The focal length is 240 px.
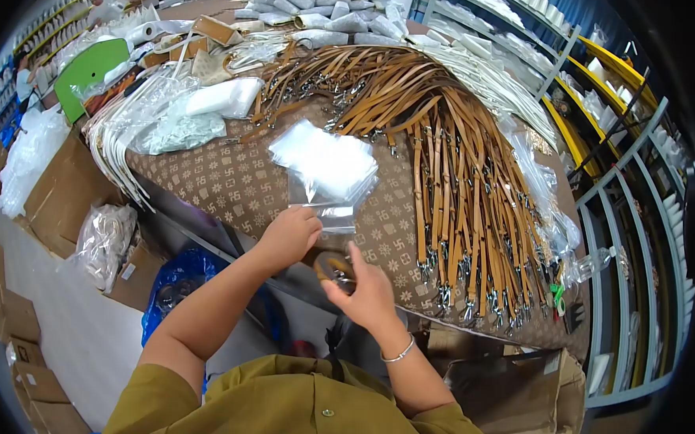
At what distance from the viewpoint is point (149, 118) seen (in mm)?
473

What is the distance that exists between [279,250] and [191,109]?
448mm

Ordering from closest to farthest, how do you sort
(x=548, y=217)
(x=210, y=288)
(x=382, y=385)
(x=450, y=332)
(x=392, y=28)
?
(x=210, y=288)
(x=382, y=385)
(x=548, y=217)
(x=450, y=332)
(x=392, y=28)

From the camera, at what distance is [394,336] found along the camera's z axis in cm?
31.5

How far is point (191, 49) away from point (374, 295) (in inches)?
39.76

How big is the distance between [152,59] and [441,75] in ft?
3.708

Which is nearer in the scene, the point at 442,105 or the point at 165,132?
the point at 165,132

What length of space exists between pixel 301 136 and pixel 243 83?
0.263m

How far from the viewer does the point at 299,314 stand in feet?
3.421

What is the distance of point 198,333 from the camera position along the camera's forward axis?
22.3cm

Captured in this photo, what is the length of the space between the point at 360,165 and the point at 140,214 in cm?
106.1

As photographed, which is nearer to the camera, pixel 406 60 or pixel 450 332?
pixel 406 60

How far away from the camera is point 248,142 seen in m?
0.508

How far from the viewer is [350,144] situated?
0.511 metres

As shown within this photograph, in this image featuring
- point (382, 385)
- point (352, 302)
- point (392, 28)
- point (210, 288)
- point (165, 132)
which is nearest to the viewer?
point (210, 288)

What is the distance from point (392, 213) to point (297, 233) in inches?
8.51

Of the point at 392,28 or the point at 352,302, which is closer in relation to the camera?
the point at 352,302

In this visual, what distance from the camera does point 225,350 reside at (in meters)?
0.413

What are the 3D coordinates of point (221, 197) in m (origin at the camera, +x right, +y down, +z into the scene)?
(-0.246, -0.040, 0.431)

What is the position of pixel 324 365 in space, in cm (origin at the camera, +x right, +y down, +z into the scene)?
(-4.1, 29.0, 40.8)

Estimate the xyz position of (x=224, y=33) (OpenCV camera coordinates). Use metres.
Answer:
(-0.433, -0.679, 0.612)

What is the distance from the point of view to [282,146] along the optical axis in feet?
1.638

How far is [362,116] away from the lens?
0.587 metres
